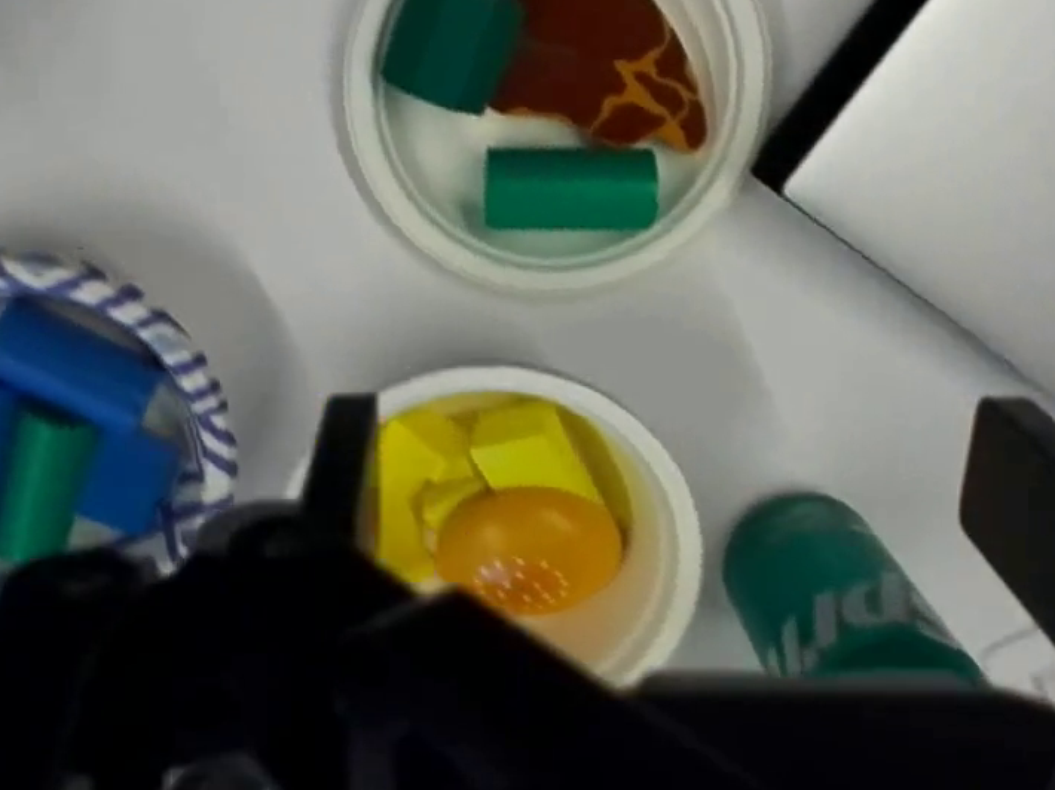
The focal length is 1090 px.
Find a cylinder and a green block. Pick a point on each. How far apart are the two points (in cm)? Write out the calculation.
Cylinder: at (569, 189), depth ≈ 39.3 cm
Green block: at (42, 487), depth ≈ 40.5 cm
Difference in the image plane ≈ 22.3 cm
Depth difference = 40.5 - 39.3 = 1.2 cm
Total distance = sqrt(difference in the image plane^2 + depth difference^2) = sqrt(22.3^2 + 1.2^2) = 22.3 cm
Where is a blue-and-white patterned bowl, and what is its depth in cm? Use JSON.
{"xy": [207, 404], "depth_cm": 39.6}
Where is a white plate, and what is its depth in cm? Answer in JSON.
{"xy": [560, 272], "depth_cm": 41.6}
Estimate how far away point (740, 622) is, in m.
0.439
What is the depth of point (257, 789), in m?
0.469
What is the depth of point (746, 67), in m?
0.399
